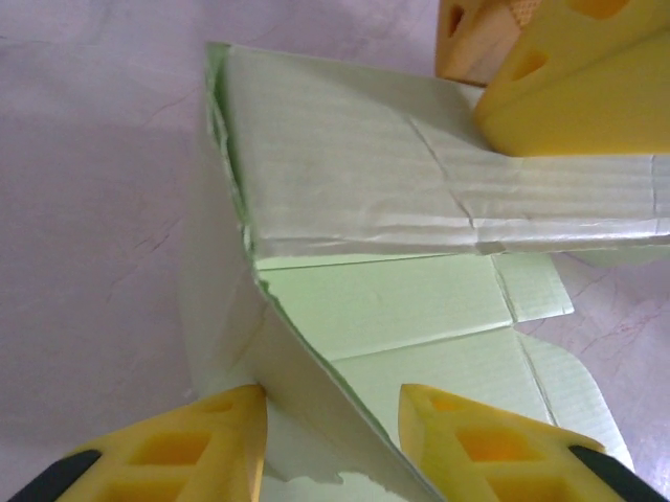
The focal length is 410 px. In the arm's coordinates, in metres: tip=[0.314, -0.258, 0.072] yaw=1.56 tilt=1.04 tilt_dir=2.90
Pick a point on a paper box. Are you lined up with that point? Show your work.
Paper box: pixel (327, 326)
Spot straight below the gripper: (275, 436)
Gap right in the image ≈ 0.016 m
Gap up in the image ≈ 0.038 m
Image right, in the arm's axes = (cos(yaw), sin(yaw)) = (cos(1.56), sin(1.56)) = (0.011, 1.000)
Image up, in the arm's axes = (-sin(yaw), cos(yaw)) = (-1.000, 0.011)
Move = gap right · image right + gap up · image up = 0.016 · (0.011, 1.000) + 0.038 · (-1.000, 0.011) = (-0.038, 0.016) m
New position = tip + move = (0.314, -0.258) + (-0.038, 0.016) = (0.276, -0.242) m
Distance to move = √((-0.038)² + 0.016²) = 0.041 m
Lined up (within 0.02 m)? 0.041 ≥ 0.02, so no
